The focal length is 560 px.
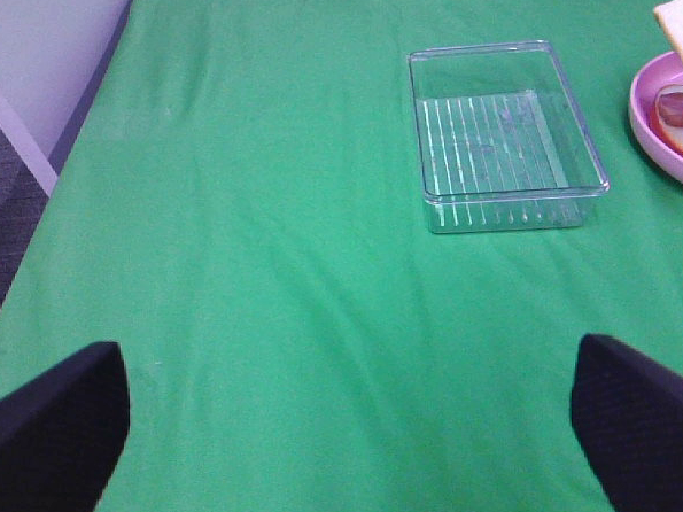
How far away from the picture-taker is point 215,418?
37.9 centimetres

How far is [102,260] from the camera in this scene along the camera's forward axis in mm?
467

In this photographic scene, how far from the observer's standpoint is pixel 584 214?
449mm

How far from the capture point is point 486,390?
0.374 meters

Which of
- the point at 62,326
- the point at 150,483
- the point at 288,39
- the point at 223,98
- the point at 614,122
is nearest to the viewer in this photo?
the point at 150,483

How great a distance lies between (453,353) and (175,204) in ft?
0.890

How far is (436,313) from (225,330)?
0.154 meters

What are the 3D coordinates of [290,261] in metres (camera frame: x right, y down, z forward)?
(-0.040, 0.004, 0.450)

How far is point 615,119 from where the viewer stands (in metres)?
0.519

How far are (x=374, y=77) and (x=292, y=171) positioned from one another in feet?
0.513

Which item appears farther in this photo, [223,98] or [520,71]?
[223,98]

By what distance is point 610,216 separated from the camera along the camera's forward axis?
17.82 inches

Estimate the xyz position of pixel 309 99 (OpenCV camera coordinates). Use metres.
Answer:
(-0.033, -0.161, 0.575)

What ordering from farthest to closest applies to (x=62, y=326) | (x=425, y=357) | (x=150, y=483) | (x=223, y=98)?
(x=223, y=98) → (x=62, y=326) → (x=425, y=357) → (x=150, y=483)

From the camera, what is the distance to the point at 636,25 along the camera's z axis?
0.606 metres

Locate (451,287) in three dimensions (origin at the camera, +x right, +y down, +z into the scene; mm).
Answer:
(82, 23, 423)

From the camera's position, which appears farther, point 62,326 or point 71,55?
point 71,55

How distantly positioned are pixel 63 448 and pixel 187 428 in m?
0.294

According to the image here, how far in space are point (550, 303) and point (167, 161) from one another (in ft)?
1.180

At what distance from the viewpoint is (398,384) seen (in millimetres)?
381

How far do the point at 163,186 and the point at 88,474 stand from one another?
1.427ft

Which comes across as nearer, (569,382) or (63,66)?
(569,382)

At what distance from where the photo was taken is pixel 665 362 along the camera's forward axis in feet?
1.233
